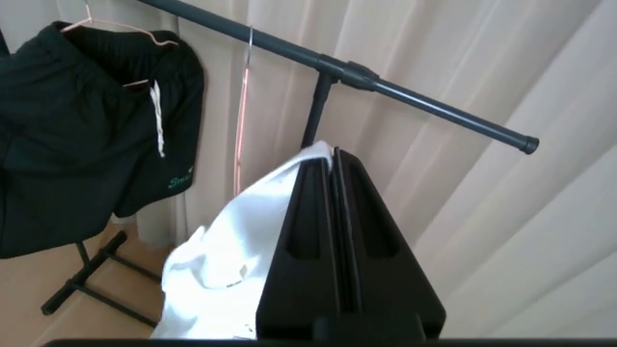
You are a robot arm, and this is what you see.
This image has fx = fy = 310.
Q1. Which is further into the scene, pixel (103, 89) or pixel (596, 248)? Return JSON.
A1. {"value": "pixel (596, 248)"}

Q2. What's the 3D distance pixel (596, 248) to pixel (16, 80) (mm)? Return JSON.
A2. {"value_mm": 1264}

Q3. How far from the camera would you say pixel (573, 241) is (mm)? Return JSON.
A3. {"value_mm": 756}

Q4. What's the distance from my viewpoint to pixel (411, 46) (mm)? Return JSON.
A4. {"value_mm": 664}

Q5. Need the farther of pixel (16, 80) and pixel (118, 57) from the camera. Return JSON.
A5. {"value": "pixel (118, 57)"}

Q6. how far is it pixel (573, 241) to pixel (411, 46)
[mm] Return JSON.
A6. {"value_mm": 618}

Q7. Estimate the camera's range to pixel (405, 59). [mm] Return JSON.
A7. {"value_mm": 684}

